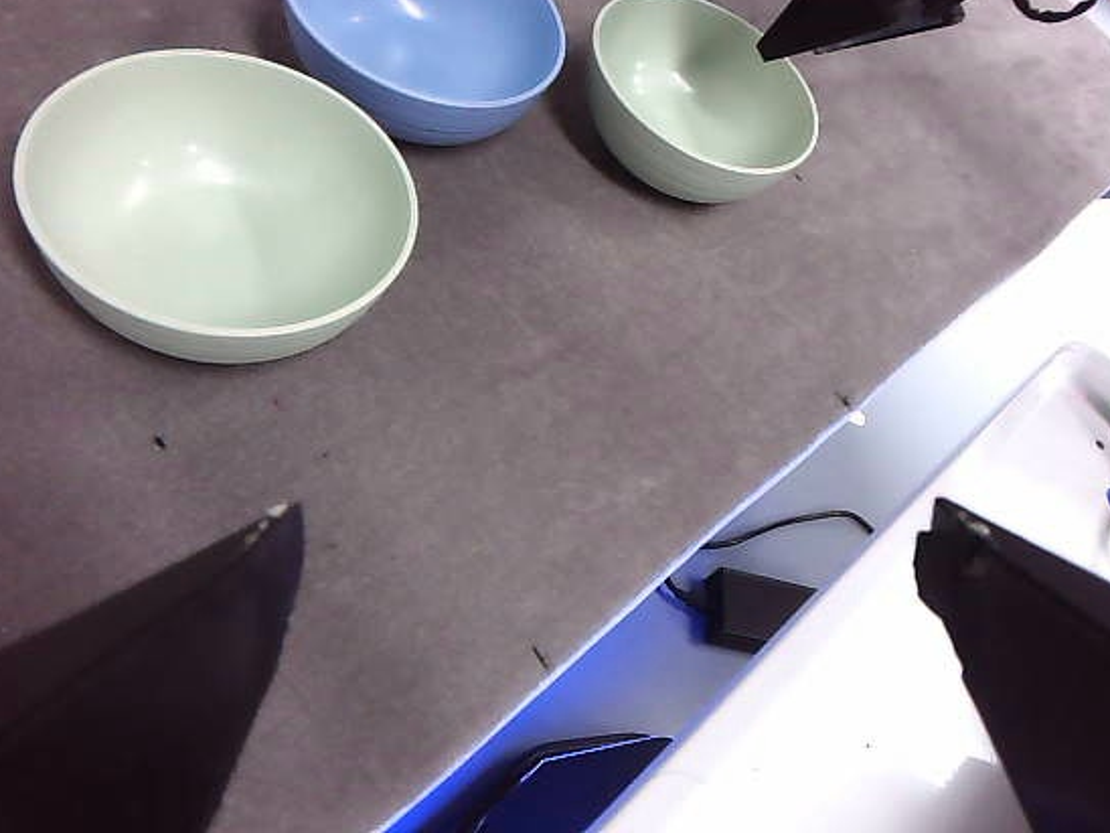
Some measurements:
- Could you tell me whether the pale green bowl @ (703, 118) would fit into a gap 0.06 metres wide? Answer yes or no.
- No
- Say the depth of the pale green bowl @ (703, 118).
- 567 millimetres
